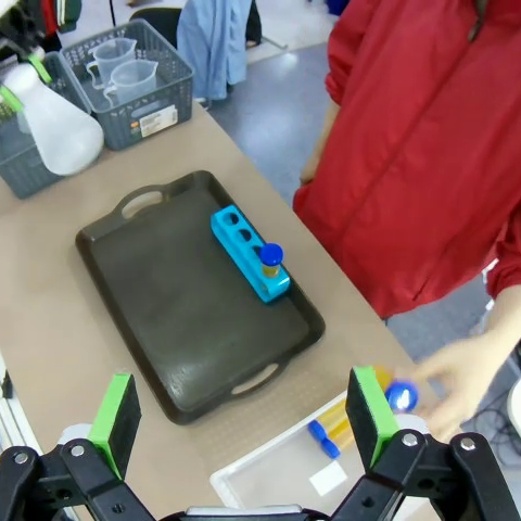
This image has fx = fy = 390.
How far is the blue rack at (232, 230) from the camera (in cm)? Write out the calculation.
True span ≈ 17.3 cm
Opposite edges: (219, 210), (280, 294)
Span in the image = √((280 - 219)² + (294 - 210)²) = 104 px
Distance = focal length · true span / span in the image = 390 · 17.3 / 104 = 64.9 cm
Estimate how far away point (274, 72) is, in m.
2.296
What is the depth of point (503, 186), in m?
0.426
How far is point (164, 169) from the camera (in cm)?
77.3
